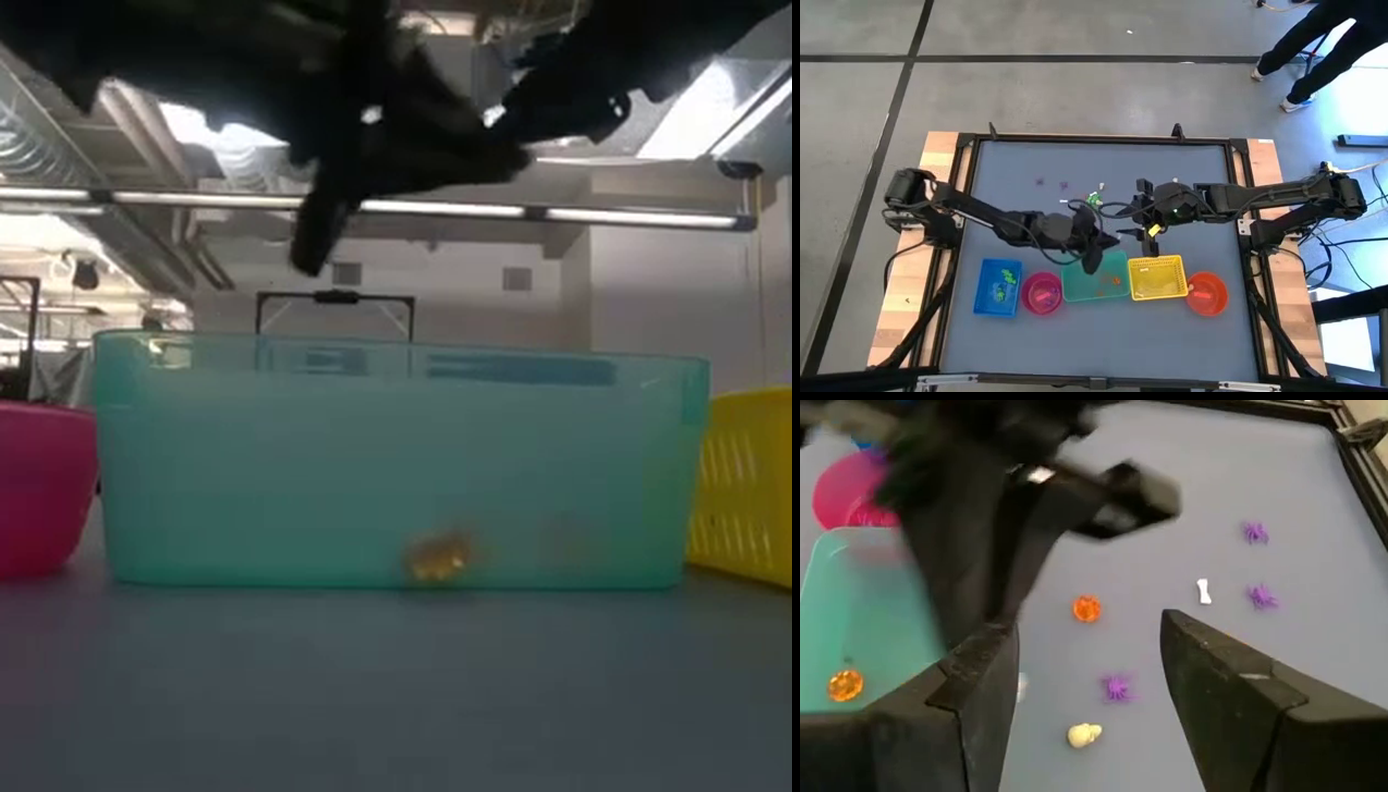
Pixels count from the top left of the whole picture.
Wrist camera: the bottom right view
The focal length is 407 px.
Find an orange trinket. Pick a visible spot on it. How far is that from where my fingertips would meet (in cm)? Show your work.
Where the fingertips would meet: pixel (1088, 635), depth ~ 10.9 cm
Orange trinket: pixel (845, 682), depth ~ 29.0 cm
Forward = object depth - fingertip depth = 29.0 - 10.9 = 18.1 cm
Right of the fingertips ~ -15.7 cm
Down from the fingertips ~ 6.5 cm
Distance = sqrt(forward**2 + right**2 + down**2) = sqrt(18.1**2 + (-15.7)**2 + 6.5**2) = 24.8 cm
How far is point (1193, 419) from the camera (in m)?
0.539
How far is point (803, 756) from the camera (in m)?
0.036
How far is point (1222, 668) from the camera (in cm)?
7.5
